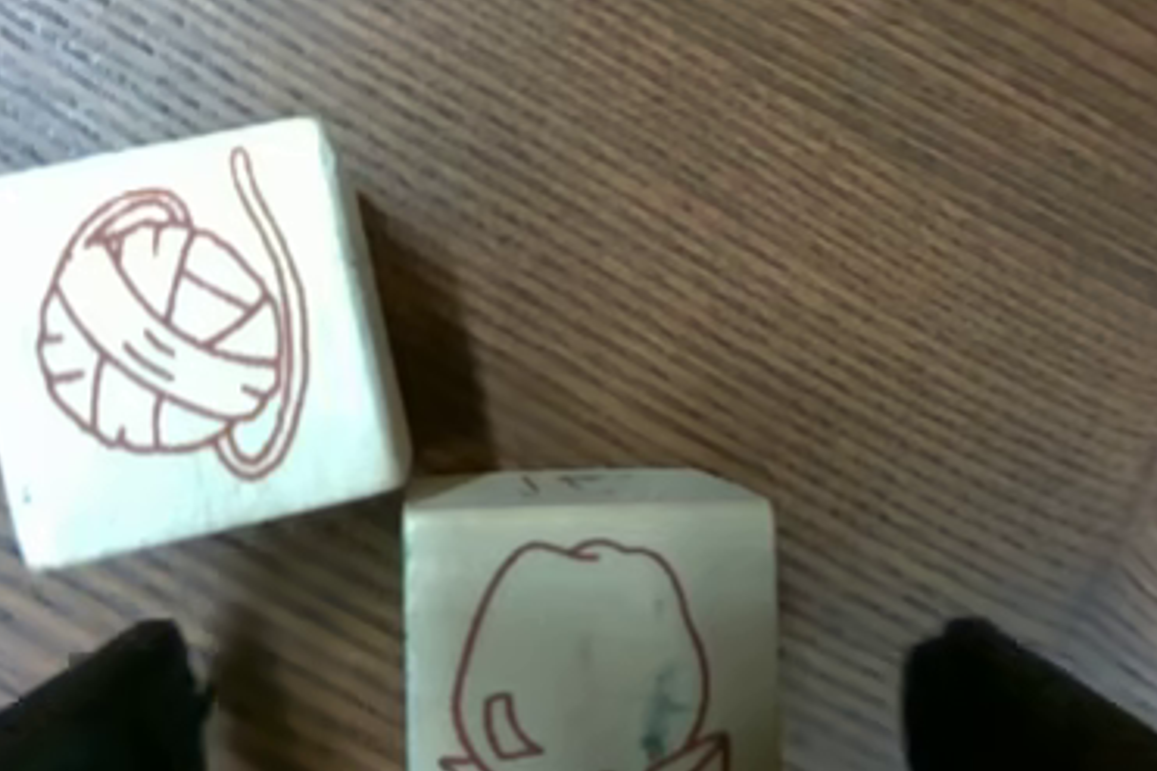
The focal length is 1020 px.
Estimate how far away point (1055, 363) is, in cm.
11.9
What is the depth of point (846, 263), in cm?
11.6
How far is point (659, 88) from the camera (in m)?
0.115
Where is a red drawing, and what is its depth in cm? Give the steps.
Location: (176, 335)
Opposite edges: (118, 196), (226, 463)
Size in pixels = sqrt((226 - 118)^2 + (463 - 196)^2) = 288 px
Physical size ≈ 2.2 cm
Depth = focal length * physical size / size in pixels = 1020 * 2.2 / 288 = 7.8 cm
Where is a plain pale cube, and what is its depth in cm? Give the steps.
Location: (163, 263)
Opposite edges: (138, 150), (220, 528)
Size in pixels = sqrt((220 - 138)^2 + (528 - 150)^2) = 387 px
Physical size ≈ 3.0 cm
Depth = focal length * physical size / size in pixels = 1020 * 3.0 / 387 = 7.9 cm
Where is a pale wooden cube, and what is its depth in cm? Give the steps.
Location: (590, 575)
Opposite edges: (406, 672), (774, 672)
Size in pixels = 774 - 406 = 368 px
Physical size ≈ 2.9 cm
Depth = focal length * physical size / size in pixels = 1020 * 2.9 / 368 = 8.0 cm
